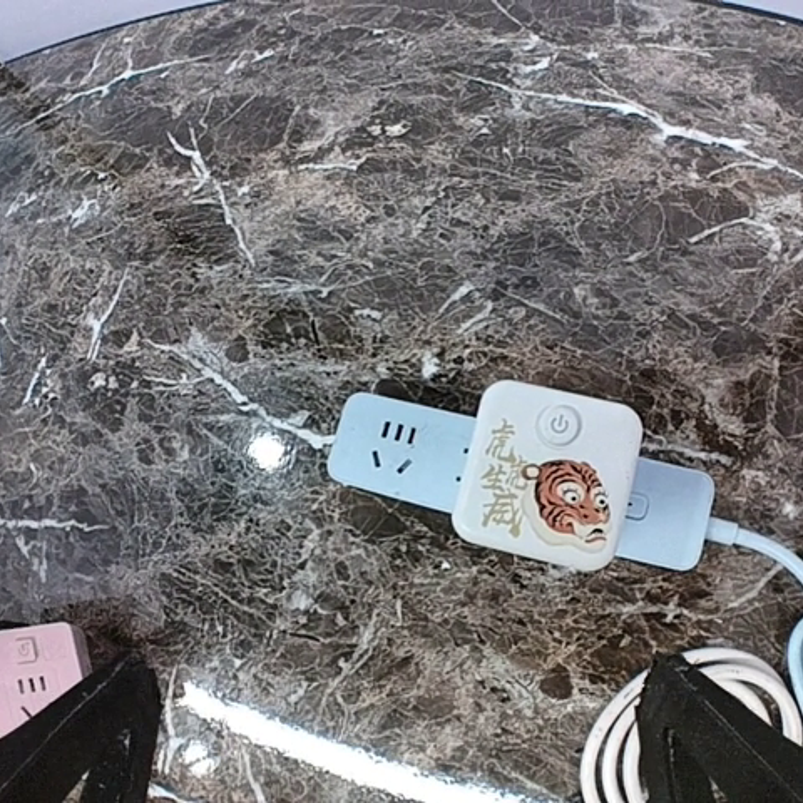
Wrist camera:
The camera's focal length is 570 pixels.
Prompt: Drag the white tiger-printed cube adapter horizontally toward the nearest side edge of the frame. Which of its sides is at the front, right or left?
Response: Right

Prompt: Mirror the photo across its vertical centre line. From the white tiger-printed cube adapter, which way is the light blue power strip now, left or right?
Response: Right

